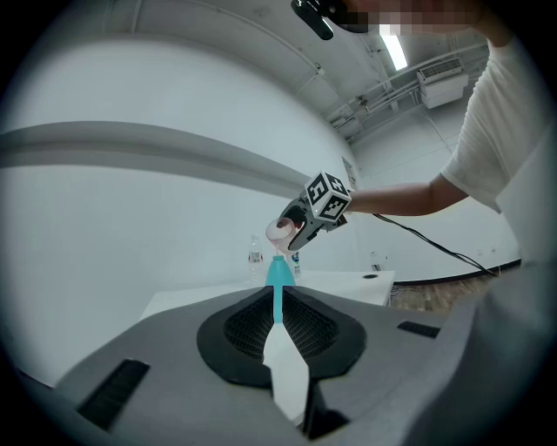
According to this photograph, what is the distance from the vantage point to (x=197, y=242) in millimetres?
563

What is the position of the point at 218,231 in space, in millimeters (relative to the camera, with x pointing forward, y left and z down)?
(642, 314, 49)

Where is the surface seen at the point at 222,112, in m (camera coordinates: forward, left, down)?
(0.619, 0.340, -0.661)

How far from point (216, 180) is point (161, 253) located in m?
0.47

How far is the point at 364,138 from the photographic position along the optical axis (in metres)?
2.33

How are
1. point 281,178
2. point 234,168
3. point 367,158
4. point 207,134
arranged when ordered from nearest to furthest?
point 207,134, point 234,168, point 281,178, point 367,158

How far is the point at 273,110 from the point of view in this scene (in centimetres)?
96.6

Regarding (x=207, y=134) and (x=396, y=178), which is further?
(x=396, y=178)

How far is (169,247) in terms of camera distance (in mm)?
477

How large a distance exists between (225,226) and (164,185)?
1.228 ft

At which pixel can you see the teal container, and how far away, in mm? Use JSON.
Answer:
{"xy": [278, 273], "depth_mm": 269}

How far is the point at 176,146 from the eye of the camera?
1.737 ft

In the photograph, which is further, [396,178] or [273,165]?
[396,178]

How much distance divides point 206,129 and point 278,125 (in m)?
0.64

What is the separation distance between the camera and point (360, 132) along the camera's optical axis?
7.343 ft

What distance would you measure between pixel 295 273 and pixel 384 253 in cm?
225.5

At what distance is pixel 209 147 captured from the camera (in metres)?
0.60

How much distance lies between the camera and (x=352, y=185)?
6.104ft
